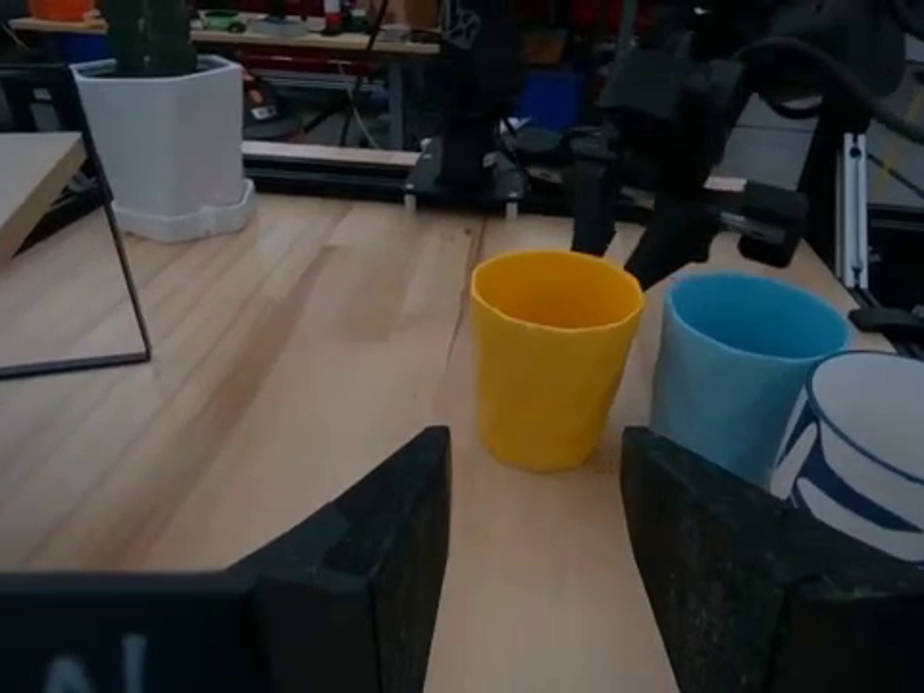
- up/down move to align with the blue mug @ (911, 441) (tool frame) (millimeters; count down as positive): 63
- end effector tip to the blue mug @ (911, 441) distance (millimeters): 213
